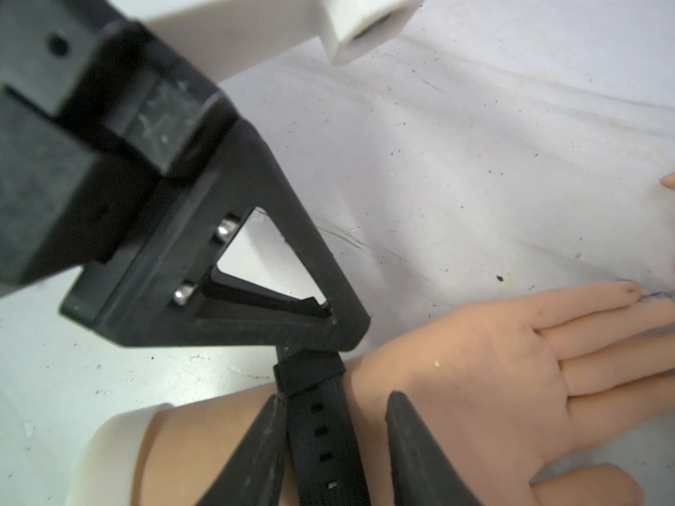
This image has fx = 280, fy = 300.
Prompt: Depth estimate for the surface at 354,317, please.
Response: 10.3 cm

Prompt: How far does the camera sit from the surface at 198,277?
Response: 7.7 cm

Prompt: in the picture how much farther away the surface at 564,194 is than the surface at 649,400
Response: 5.4 cm

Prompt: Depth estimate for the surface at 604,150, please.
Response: 18.9 cm

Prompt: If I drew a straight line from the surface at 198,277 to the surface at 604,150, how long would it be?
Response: 25.2 cm

